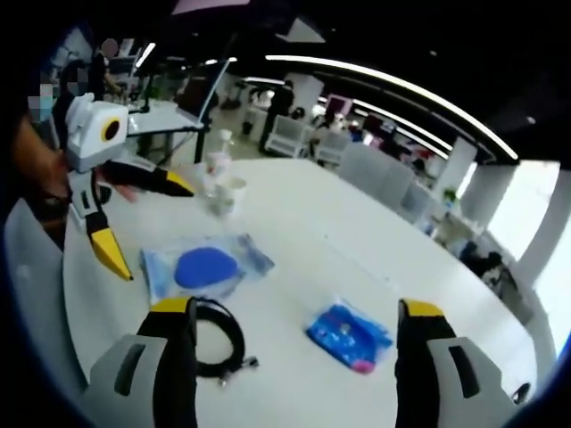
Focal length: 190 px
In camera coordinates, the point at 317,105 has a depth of 4.7 meters.
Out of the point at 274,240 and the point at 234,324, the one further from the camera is the point at 274,240.
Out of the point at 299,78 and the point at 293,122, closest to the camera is the point at 293,122.
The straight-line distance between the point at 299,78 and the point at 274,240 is 5.6 meters.
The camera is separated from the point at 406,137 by 4.4 meters.
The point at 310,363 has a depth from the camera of 0.2 meters.
